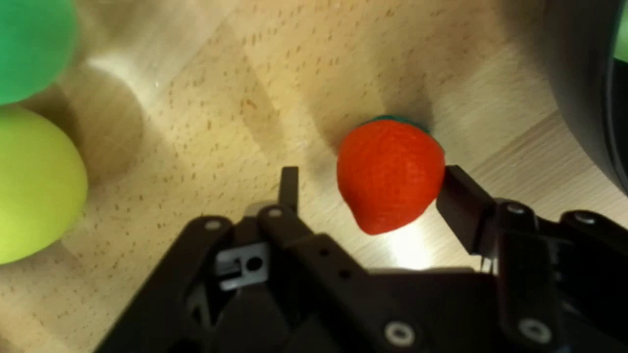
Please report the distance between the lens and point x=350, y=182. I need it in cm. Answer in JSON.
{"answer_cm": 14.7}

ok so point x=145, y=242 and point x=93, y=71, which one is further away from the camera in this shot
Answer in JSON.
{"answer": "point x=145, y=242"}

What distance separates point x=41, y=58 from the camera? I need it in cm. Answer in JSON.
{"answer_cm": 11.3}

depth from camera for point x=329, y=110
I need it in cm. Answer in JSON.
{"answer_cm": 16.0}

Find the depth of point x=70, y=135. I need it in cm. Answer in JSON.
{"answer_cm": 15.9}

